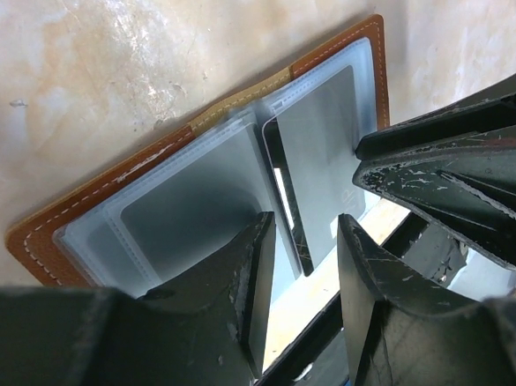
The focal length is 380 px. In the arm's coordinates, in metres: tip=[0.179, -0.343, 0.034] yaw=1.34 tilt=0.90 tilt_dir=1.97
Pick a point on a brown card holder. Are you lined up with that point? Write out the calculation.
Brown card holder: at (30, 244)
Going straight down, the gripper lands at: (281, 213)
Offset right in the picture ≈ -0.084 m
Offset up in the picture ≈ 0.019 m (measured in the arm's xy plane; from this camera angle, the point appears below the landing spot)
Picture right, in the arm's axes = (cos(yaw), sin(yaw)) = (cos(1.34), sin(1.34)) = (0.229, 0.973)
Picture up, in the arm's axes = (-sin(yaw), cos(yaw)) = (-0.973, 0.229)
Move = offset right × picture right + offset up × picture up = -0.084 × (0.229, 0.973) + 0.019 × (-0.973, 0.229) = (-0.038, -0.077) m
New position = tip + move = (0.179, -0.343) + (-0.038, -0.077) = (0.141, -0.420) m
Length of the move = √((-0.038)² + (-0.077)²) = 0.086 m
Lined up (within 0.02 m)? 0.086 ≥ 0.02, so no
